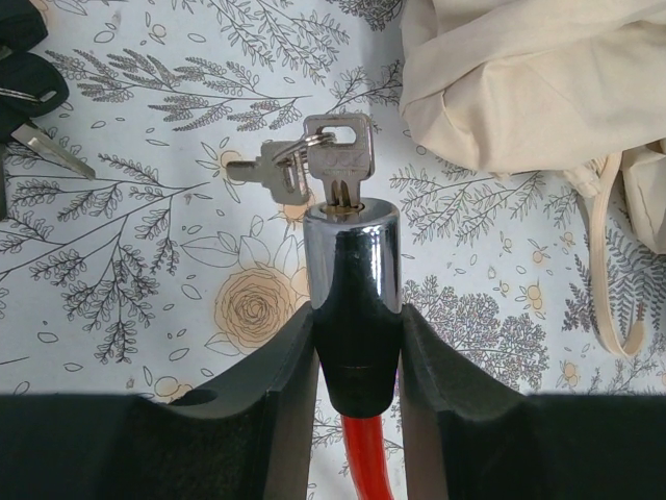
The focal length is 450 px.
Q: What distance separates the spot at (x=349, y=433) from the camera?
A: 13.4 cm.
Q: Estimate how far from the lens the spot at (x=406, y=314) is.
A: 12.9 cm.
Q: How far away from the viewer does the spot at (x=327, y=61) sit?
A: 24.5 cm.
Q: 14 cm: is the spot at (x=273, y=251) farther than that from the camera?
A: Yep.
